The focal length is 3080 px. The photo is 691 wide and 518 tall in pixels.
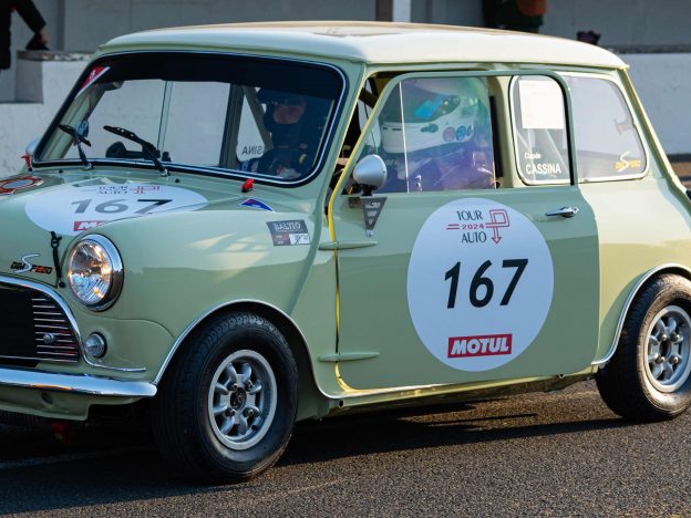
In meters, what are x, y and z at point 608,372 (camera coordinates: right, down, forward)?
(1.14, 0.49, 13.32)

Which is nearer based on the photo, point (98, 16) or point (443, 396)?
point (443, 396)

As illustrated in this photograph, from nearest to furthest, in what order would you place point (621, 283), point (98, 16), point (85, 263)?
point (85, 263), point (621, 283), point (98, 16)

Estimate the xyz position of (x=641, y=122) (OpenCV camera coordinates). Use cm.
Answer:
(134, -62, 1396)

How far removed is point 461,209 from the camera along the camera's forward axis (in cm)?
1217

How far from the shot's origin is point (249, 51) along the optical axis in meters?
12.4

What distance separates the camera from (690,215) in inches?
547

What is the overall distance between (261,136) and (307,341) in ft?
3.68

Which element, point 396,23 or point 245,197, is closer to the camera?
point 245,197

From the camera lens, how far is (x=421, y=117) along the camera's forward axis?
484 inches

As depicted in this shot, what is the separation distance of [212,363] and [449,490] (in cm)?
116

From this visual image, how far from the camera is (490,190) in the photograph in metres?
12.5

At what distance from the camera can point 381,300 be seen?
11622mm

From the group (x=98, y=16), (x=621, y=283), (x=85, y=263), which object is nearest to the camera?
(x=85, y=263)

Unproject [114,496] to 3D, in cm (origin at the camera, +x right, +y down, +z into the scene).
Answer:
(-81, 84, 1085)

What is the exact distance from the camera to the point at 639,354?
13278 millimetres

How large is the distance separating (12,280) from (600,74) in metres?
3.86

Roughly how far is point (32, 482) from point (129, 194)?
3.80 ft

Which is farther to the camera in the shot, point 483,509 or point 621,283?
point 621,283

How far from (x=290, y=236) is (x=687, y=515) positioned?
175 centimetres

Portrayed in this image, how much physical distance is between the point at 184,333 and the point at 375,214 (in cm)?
140

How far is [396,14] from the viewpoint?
35.8 metres

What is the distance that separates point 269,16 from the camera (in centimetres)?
3980
